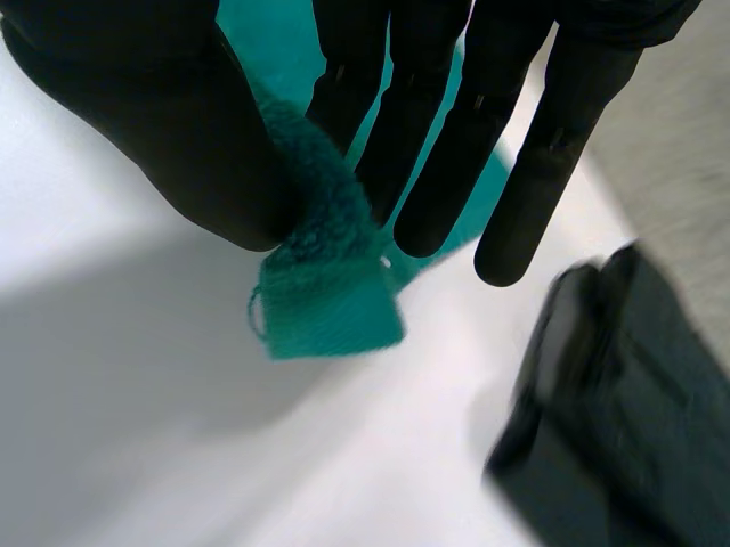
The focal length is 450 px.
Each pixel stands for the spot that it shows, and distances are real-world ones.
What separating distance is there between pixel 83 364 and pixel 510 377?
242 mm

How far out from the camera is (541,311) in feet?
1.134

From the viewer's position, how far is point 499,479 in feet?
0.812

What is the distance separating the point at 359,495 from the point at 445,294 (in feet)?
0.433

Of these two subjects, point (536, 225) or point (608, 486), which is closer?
point (536, 225)

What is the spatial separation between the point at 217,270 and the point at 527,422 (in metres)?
0.200

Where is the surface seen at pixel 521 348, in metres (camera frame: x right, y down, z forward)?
(0.112, 0.055, 0.314)

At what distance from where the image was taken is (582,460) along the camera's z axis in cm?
26.3

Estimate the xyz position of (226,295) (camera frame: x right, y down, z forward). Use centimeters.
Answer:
(-5.7, 1.1, 19.2)

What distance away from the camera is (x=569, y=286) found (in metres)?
0.361

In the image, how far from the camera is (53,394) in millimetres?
147

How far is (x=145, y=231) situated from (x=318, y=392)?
10.1 centimetres

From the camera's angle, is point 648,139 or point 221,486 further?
point 648,139

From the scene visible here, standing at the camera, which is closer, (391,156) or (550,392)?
(391,156)

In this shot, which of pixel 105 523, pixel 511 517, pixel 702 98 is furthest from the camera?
pixel 702 98

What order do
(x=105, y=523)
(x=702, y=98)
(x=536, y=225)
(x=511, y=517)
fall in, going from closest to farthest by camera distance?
(x=536, y=225) → (x=105, y=523) → (x=511, y=517) → (x=702, y=98)

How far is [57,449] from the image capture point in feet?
0.470

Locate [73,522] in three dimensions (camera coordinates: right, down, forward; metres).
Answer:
(-0.090, 0.080, 0.140)

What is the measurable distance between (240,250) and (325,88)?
0.314 feet

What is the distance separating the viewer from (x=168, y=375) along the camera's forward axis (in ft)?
0.551

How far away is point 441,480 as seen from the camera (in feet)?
0.752

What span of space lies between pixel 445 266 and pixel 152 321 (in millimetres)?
184

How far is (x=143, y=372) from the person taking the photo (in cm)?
16.3
